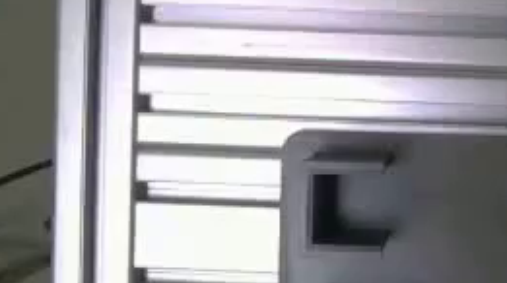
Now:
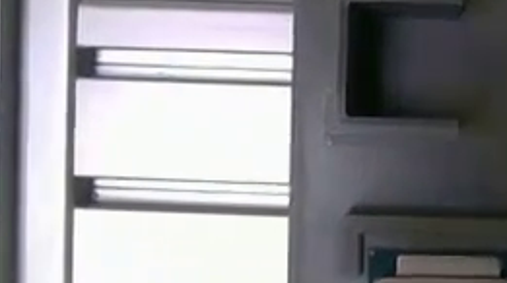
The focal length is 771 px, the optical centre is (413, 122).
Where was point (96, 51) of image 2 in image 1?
[148, 183]
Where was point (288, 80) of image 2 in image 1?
[278, 203]
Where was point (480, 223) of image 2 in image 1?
out of view
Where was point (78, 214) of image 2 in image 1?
out of view
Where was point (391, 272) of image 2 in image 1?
out of view
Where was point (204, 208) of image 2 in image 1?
out of view
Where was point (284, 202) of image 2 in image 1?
out of view
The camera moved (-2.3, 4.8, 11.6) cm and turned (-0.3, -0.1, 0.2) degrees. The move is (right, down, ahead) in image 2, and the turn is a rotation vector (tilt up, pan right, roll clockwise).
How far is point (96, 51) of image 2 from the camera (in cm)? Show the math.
In image 1: (148, 183)
Lens distortion: small
Corrected for the turn = (148, 183) rotated by (0.3, 0.1, -0.2) degrees = (150, 180)
Parallax in y = 180 - 51 = 129 px
Pixels from centre = 180 - 122 = 58 px
Depth = (focal length × move down - pixels from centre × move ahead) / parallax = (771 × 4.8 - 58 × 11.6) / 129 = (3700.8 - 672.8) / 129 = 3028 / 129 = 23.5 cm
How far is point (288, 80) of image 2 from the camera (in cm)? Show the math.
In image 1: (278, 203)
Lens distortion: small
Corrected for the turn = (278, 203) rotated by (0.3, 0.1, -0.2) degrees = (280, 199)
Parallax in y = 199 - 80 = 119 px
Pixels from centre = 199 - 122 = 77 px
Depth = (focal length × move down - pixels from centre × move ahead) / parallax = (771 × 4.8 - 77 × 11.6) / 119 = (3700.8 - 893.2) / 119 = 2807.6 / 119 = 23.6 cm
